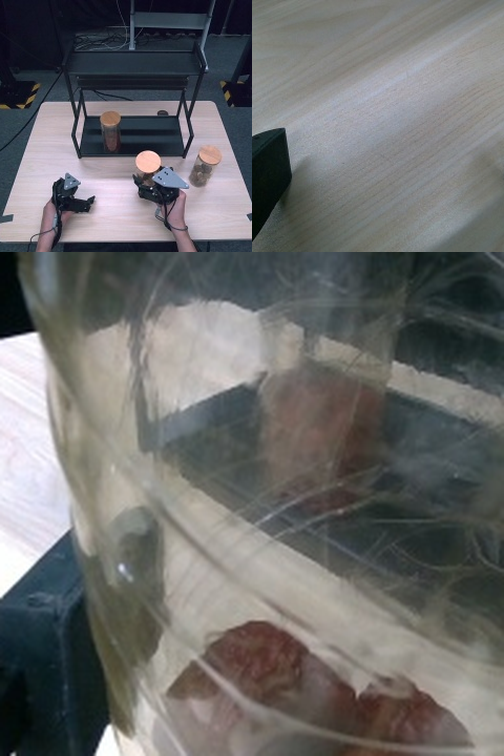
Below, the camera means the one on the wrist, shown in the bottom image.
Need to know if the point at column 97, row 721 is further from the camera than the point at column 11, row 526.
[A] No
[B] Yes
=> [A]
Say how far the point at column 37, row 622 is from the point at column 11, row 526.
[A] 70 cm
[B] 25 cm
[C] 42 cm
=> [B]
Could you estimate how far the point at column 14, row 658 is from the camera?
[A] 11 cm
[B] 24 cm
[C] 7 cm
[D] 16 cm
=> [C]
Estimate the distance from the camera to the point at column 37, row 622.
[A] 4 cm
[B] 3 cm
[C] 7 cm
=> [C]
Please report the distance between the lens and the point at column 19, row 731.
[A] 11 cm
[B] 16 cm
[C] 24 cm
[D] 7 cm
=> [D]
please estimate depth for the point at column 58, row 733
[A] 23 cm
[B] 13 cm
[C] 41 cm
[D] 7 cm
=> [D]
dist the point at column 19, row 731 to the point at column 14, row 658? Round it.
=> 1 cm
